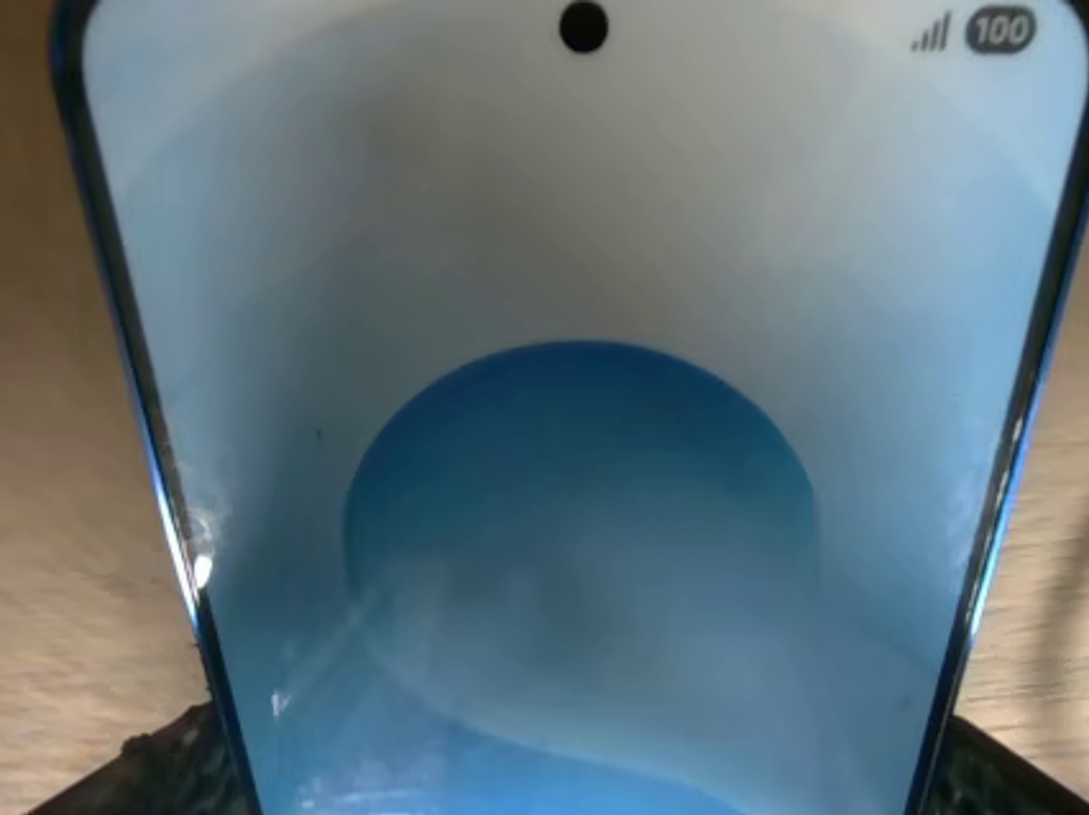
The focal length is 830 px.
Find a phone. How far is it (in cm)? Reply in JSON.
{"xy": [586, 272], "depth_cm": 6.9}
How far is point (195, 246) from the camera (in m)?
0.068
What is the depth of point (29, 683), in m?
0.145
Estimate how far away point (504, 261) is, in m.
0.069
